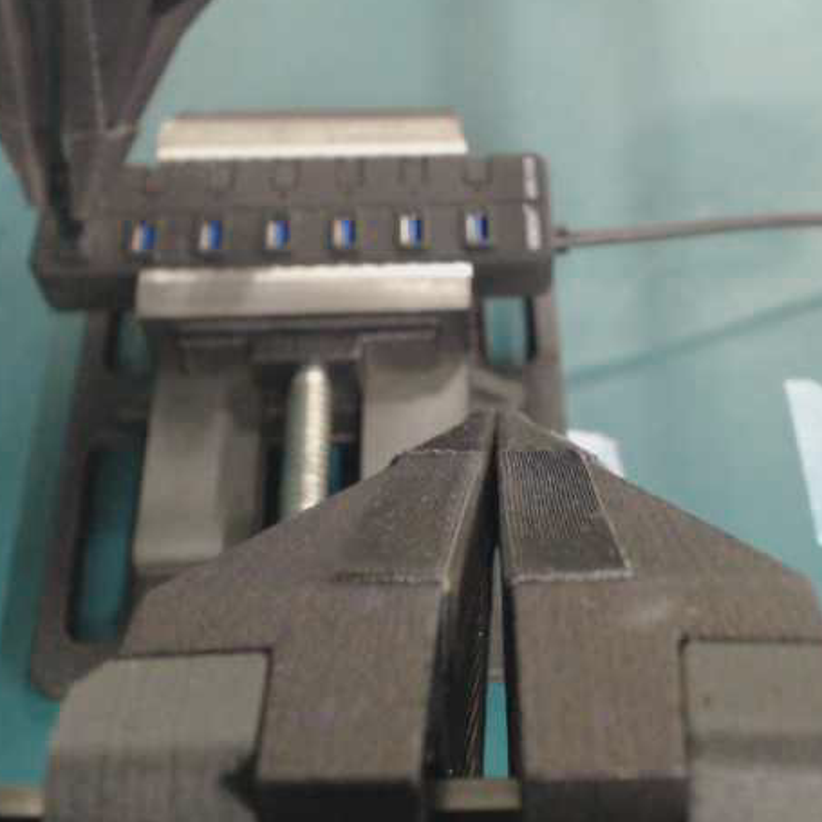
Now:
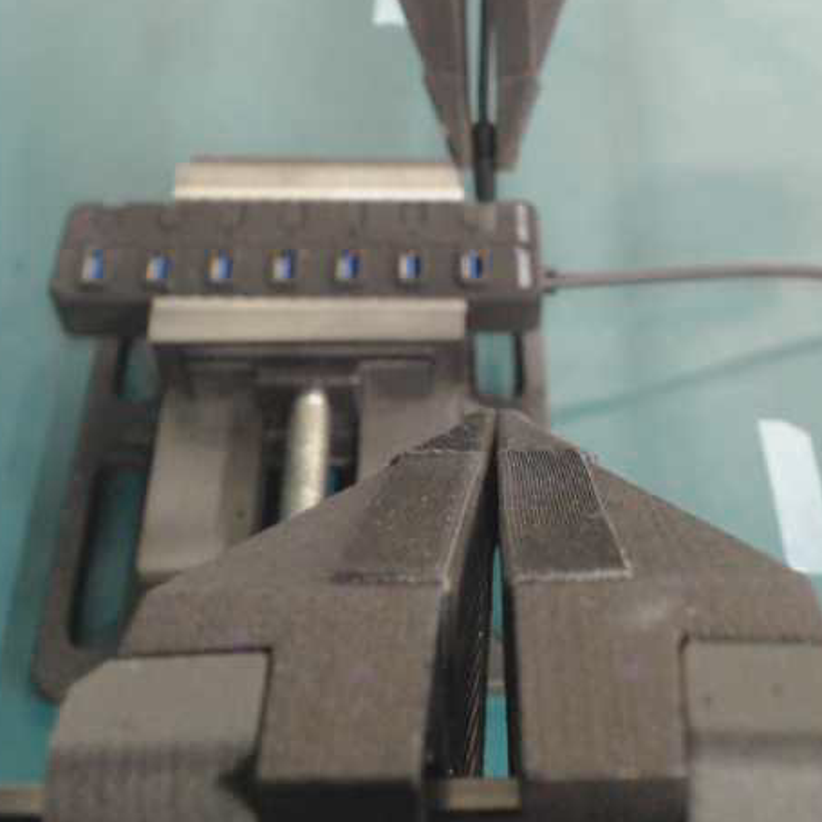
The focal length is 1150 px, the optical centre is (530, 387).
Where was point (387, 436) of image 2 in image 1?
[391, 412]
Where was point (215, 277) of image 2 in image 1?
[204, 246]
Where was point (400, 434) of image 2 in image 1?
[405, 409]
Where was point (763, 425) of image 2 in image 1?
[790, 385]
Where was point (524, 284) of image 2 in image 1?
[534, 245]
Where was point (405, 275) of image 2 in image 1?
[406, 239]
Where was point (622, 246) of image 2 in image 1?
[637, 194]
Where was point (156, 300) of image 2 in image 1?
[141, 273]
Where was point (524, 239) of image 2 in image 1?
[533, 195]
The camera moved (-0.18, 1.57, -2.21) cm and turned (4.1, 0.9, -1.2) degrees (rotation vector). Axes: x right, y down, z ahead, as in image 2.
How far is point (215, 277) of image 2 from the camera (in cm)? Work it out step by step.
Same point in image 1: (204, 246)
Lens distortion: small
With the camera's turn undone = (204, 246) rotated by (-4.1, -0.9, 1.2) degrees = (189, 322)
Shift in y = 322 − 277 = 45 px
Pixels from centre = 322 − 387 = -65 px
Depth = (focal length × move down − pixels from centre × move ahead) / shift = (1150 × 1.57 − (-65) × (-2.21)) / 45 = (1805.5 − 143.65) / 45 = 1661.85 / 45 = 36.9 cm
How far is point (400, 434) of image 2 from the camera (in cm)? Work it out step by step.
Same point in image 1: (405, 409)
Lens distortion: small
With the camera's turn undone = (405, 409) rotated by (-4.1, -0.9, 1.2) degrees = (385, 489)
Shift in y = 489 − 434 = 55 px
Pixels from centre = 489 − 387 = 102 px
Depth = (focal length × move down − pixels from centre × move ahead) / shift = (1150 × 1.57 − 102 × (-2.21)) / 55 = (1805.5 − (-225.42)) / 55 = 2030.92 / 55 = 36.9 cm
